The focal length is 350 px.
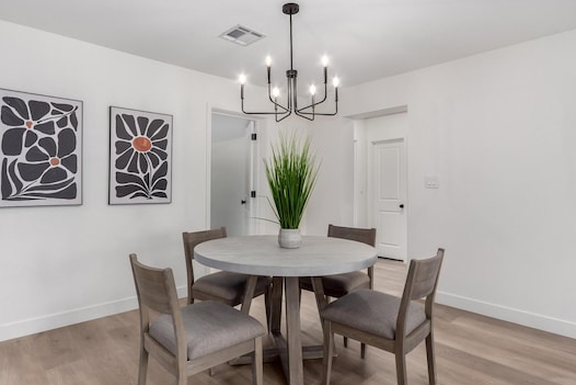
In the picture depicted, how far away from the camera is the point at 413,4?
234cm

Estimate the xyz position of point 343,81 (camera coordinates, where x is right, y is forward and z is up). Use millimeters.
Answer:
(635, 4103, 1292)

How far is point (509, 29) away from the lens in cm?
276

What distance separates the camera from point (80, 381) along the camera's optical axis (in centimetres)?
200

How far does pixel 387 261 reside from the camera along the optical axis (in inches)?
209

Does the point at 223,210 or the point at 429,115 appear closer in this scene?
the point at 429,115

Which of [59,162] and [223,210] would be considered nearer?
[59,162]

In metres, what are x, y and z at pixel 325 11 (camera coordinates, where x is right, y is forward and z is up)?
(0.25, 2.38, 1.23)

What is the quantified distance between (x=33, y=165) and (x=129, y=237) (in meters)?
0.99

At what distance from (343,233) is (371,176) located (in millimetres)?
2882

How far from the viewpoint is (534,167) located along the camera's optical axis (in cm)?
303

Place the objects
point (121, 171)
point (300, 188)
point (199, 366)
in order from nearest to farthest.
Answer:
point (199, 366), point (300, 188), point (121, 171)

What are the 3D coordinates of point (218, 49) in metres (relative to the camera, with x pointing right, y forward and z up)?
(-0.61, 3.01, 1.25)

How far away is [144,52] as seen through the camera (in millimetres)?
3029

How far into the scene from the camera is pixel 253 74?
12.2ft

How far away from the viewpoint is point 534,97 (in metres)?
3.00

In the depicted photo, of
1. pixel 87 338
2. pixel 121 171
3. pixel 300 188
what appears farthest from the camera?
pixel 121 171

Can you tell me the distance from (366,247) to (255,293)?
807mm

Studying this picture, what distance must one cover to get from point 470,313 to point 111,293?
3.23m

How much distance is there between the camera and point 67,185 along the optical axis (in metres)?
2.70

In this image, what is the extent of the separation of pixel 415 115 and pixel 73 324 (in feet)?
12.2

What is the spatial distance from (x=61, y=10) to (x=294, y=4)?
1582 mm
